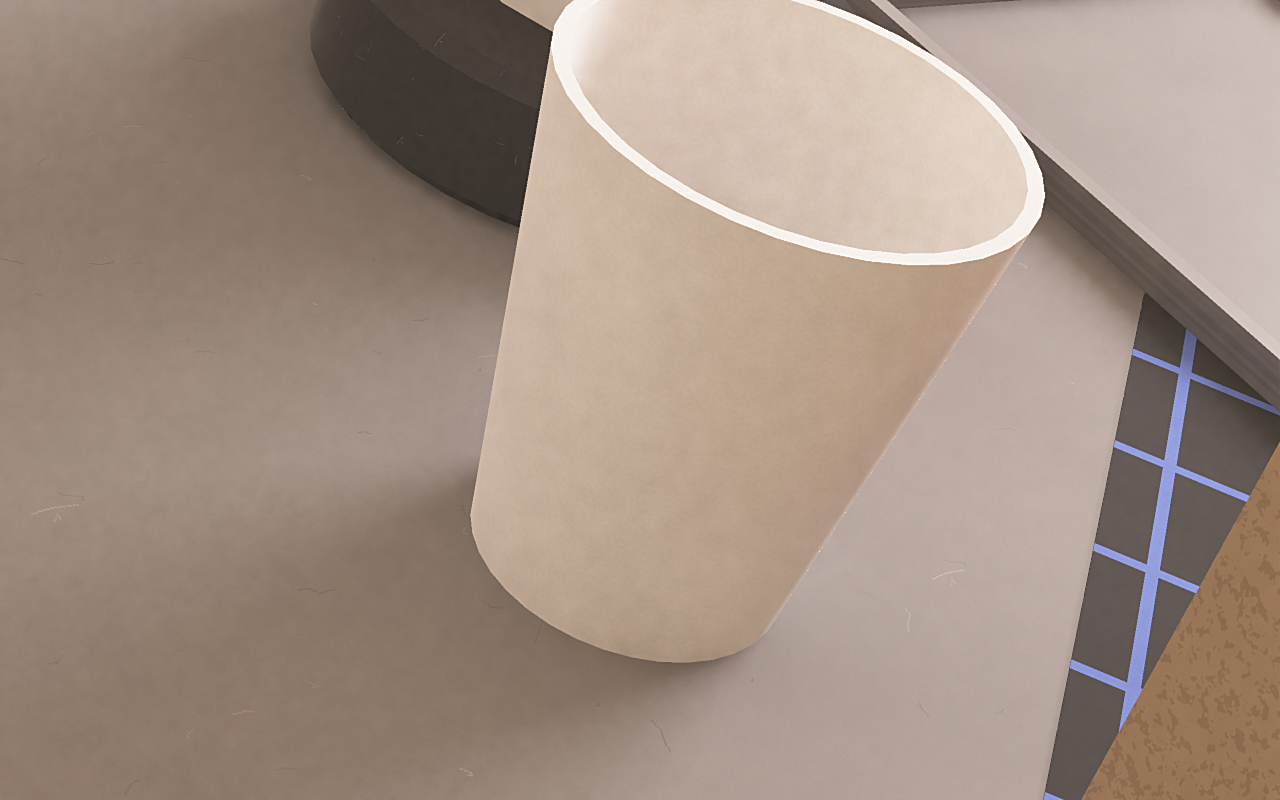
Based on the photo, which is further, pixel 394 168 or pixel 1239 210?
pixel 1239 210

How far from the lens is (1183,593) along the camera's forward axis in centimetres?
55.6

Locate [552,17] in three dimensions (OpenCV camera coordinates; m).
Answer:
(-0.019, -0.083, 0.590)

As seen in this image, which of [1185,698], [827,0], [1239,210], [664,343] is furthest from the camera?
[1239,210]

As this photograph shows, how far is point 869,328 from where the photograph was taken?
0.436m

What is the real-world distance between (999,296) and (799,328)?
20.7 cm

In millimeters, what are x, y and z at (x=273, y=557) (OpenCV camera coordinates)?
(-64, 28, 479)

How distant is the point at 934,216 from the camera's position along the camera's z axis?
489 mm

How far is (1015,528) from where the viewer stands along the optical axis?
1.828 feet

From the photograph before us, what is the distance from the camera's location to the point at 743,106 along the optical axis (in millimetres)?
500

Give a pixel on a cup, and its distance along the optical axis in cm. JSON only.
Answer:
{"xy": [716, 324], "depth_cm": 43.5}

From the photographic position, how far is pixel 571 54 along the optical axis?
1.516 feet

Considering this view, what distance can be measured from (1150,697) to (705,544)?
0.164 m

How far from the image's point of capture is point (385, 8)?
584 mm

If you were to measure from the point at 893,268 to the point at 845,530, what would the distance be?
121 millimetres

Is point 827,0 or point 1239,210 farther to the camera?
point 1239,210

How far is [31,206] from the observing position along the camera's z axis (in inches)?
21.33

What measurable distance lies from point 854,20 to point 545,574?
114 millimetres
